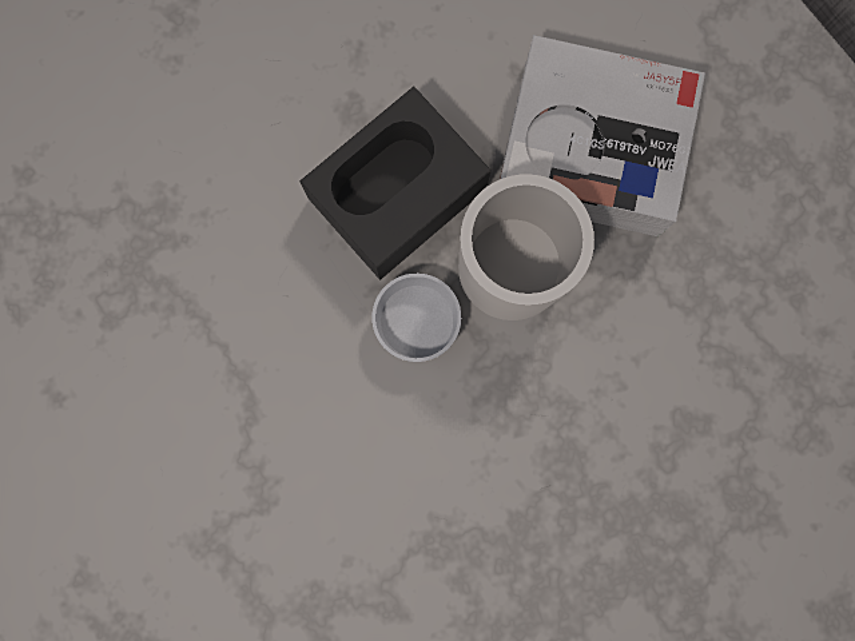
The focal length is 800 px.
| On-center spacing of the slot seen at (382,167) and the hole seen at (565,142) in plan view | 7 cm |
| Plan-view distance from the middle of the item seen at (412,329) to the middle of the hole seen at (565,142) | 9 cm |
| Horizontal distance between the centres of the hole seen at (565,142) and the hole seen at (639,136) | 3 cm |
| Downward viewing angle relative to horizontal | 82° |
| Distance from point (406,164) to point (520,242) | 6 cm |
